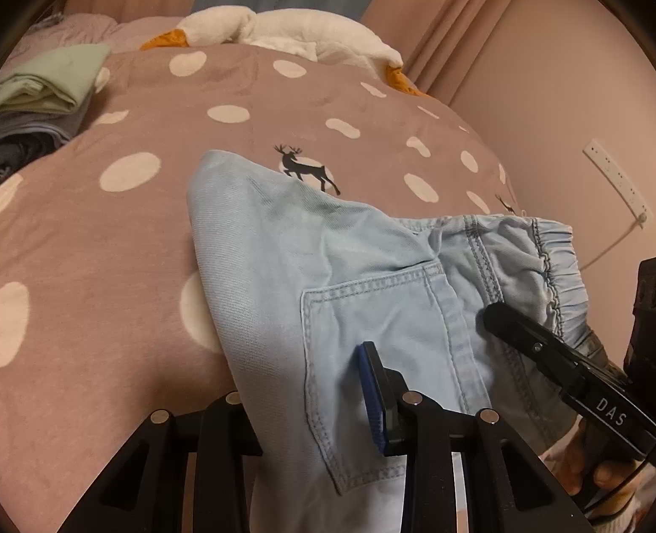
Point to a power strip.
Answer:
(615, 178)

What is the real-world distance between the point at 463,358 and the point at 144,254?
0.22 m

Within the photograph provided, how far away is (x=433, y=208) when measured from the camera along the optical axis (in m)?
0.36

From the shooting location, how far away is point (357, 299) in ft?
0.40

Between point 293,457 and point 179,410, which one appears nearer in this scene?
point 293,457

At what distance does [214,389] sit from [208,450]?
0.269 feet

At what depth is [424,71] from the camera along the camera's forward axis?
42.15 inches

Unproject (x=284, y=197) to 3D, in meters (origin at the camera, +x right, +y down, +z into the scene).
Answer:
(-0.020, -0.031, 0.114)

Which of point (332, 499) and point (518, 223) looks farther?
point (518, 223)

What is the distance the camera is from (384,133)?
47.7 cm

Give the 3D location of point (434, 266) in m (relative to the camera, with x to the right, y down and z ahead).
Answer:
(0.062, -0.001, 0.144)

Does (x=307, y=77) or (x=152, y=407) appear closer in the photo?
(x=152, y=407)

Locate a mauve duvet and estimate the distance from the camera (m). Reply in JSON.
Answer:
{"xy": [116, 255], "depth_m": 0.144}

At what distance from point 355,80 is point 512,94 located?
1.05m

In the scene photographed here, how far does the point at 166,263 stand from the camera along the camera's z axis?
0.16 metres

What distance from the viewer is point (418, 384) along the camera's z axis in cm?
11.6

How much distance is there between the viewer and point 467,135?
65.2cm

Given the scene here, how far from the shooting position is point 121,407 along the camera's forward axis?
0.09 metres

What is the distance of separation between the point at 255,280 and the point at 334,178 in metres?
0.24
